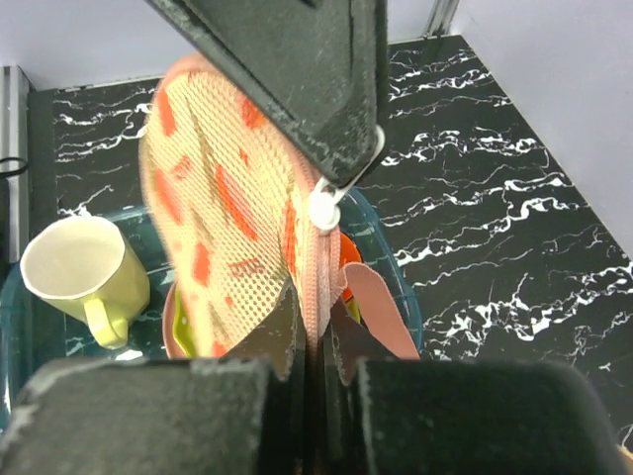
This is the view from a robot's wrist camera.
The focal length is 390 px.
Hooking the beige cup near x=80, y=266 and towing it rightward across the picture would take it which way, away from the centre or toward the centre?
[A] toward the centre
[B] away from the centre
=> [A] toward the centre
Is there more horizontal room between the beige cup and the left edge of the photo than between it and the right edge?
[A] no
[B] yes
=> [A] no
